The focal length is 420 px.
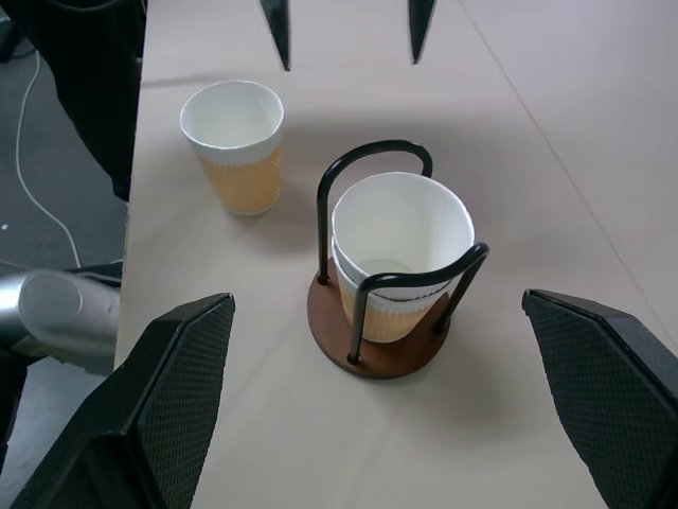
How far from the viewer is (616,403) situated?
7.0 cm

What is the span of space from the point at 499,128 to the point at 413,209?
0.254m

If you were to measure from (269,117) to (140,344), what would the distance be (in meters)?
0.286

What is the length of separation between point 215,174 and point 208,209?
2.09 inches

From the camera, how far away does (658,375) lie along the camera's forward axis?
63 mm

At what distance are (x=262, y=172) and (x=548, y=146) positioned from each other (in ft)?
0.999

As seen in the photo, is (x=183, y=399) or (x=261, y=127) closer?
(x=183, y=399)

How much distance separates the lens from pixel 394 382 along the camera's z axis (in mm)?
291

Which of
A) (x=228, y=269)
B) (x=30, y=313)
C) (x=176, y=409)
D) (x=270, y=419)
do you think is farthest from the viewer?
(x=30, y=313)

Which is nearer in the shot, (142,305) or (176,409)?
(176,409)

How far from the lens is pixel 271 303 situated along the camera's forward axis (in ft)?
1.056

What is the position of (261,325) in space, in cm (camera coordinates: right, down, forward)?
(-5.3, 5.3, 31.2)

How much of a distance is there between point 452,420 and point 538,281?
5.52 inches

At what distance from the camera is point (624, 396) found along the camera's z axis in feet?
0.223

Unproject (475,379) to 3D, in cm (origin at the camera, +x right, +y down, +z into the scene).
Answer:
(10.1, 8.8, 29.4)

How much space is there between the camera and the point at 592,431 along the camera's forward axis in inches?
2.98

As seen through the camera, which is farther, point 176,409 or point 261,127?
point 261,127

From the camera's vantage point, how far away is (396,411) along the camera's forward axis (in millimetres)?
281

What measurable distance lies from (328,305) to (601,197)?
0.291 metres

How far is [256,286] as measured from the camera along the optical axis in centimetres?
32.9

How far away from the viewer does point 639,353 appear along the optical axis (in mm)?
67

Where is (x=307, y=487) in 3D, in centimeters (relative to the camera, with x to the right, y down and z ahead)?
(-1.5, 14.4, 25.6)

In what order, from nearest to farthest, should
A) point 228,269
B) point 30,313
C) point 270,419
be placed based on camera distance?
point 270,419 < point 228,269 < point 30,313
